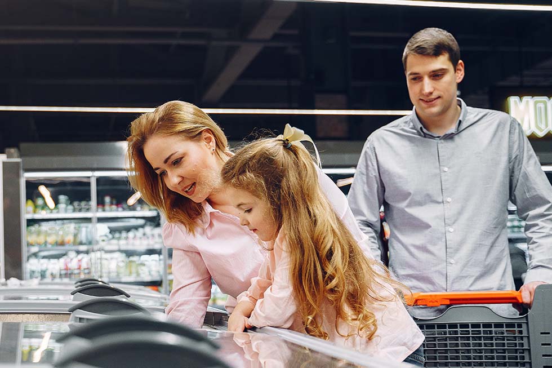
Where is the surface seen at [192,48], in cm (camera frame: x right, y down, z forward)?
(-135, -219, 1044)

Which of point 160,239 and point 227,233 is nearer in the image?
point 227,233

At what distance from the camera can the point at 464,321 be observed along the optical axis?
180cm

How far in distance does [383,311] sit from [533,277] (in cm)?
67

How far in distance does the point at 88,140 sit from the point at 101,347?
42.3 ft

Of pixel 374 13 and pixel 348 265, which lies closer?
pixel 348 265

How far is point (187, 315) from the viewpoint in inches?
72.1

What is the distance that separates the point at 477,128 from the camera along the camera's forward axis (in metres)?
2.23

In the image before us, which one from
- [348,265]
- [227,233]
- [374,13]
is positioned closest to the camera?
[348,265]

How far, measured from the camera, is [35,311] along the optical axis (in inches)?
82.7

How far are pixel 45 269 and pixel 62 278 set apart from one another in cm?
24

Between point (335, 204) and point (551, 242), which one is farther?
point (551, 242)

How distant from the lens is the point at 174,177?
184 cm

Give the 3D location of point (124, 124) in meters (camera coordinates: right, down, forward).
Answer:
(-3.18, -1.25, 13.49)

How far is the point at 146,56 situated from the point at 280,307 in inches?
363

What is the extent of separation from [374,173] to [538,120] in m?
5.27

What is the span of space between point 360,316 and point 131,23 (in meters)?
7.62

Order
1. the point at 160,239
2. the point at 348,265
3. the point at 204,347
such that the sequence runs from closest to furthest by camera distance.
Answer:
the point at 204,347 < the point at 348,265 < the point at 160,239

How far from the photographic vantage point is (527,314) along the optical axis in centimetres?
177

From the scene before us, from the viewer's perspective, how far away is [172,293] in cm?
190

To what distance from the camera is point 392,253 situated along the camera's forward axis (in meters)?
2.26

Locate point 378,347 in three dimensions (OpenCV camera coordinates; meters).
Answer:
(0.24, 0.38, 1.48)

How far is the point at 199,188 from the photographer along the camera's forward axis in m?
1.89
